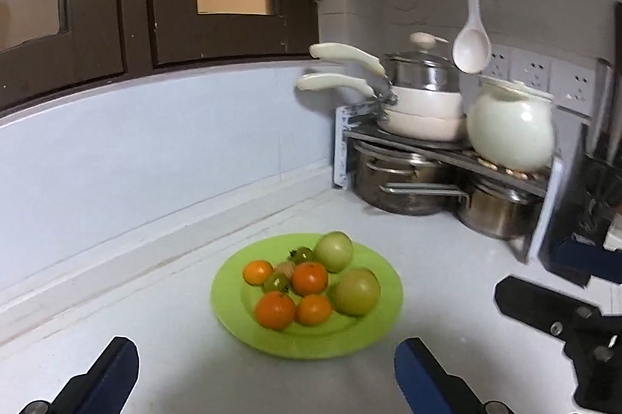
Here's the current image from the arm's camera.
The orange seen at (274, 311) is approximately 40 mm in width.
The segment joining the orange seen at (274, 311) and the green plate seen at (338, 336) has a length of 69 mm.
